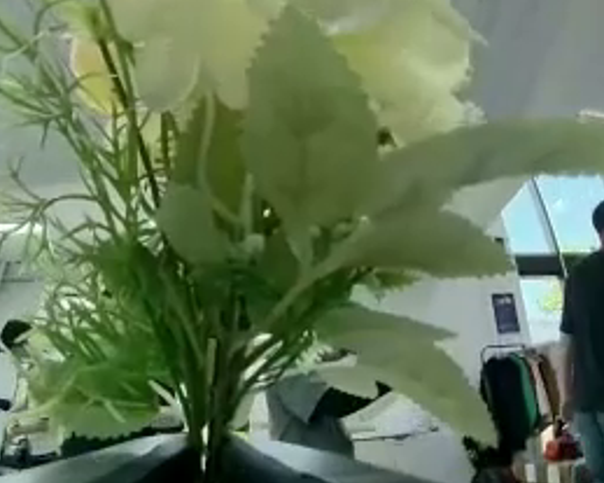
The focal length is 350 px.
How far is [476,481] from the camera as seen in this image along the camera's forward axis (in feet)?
8.554

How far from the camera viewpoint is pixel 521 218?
184.00 inches

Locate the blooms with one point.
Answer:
(194, 26)

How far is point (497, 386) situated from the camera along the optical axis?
3060mm

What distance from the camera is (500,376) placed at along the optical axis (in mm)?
3107

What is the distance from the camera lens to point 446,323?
12.116 feet

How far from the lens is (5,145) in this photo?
1.979 meters

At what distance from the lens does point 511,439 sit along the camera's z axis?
8.988 feet
